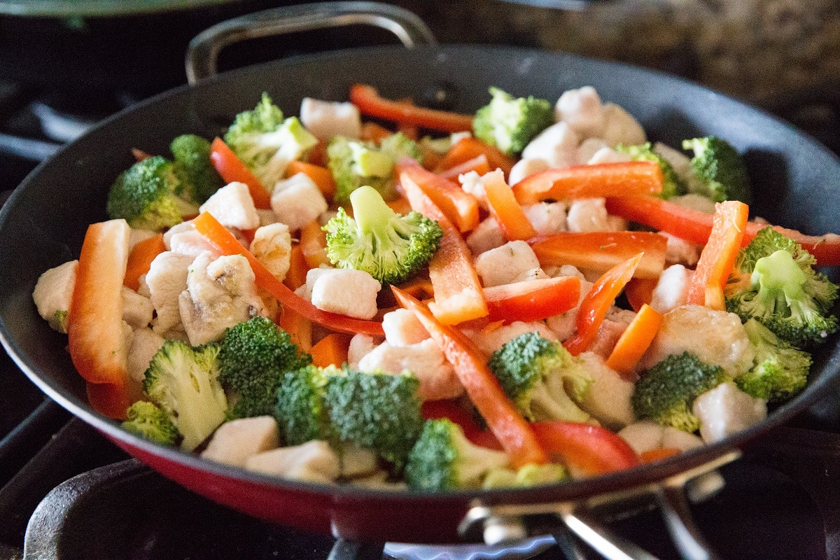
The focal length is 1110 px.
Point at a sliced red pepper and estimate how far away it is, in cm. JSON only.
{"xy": [276, 285], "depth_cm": 40.0}
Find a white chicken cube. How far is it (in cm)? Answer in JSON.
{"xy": [417, 365], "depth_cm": 35.6}
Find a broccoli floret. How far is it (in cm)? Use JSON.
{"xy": [381, 239], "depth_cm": 40.4}
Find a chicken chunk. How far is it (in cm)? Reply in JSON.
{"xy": [218, 296], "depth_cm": 38.7}
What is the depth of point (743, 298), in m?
0.397
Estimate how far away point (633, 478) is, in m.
0.309
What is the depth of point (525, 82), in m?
0.514
